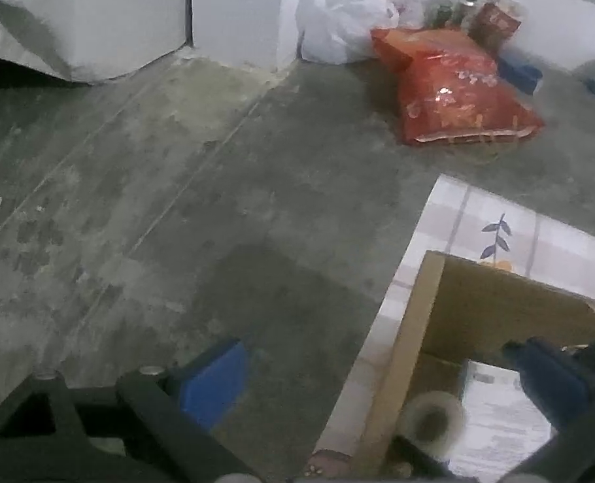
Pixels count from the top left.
Question: Give a pixel on the cardboard box, and its distance along the optical axis in centimetres.
Answer: (412, 321), 24 cm

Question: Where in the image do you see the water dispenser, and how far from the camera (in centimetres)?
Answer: Can't see any water dispenser.

Question: Guess how far the spot at (579, 152) is from the lens. A rough figure will do.
Answer: 114 cm.

Question: Where in the image do you see a worn grey concrete floor, and how far from the camera (in centimetres)?
Answer: (131, 204), 94 cm

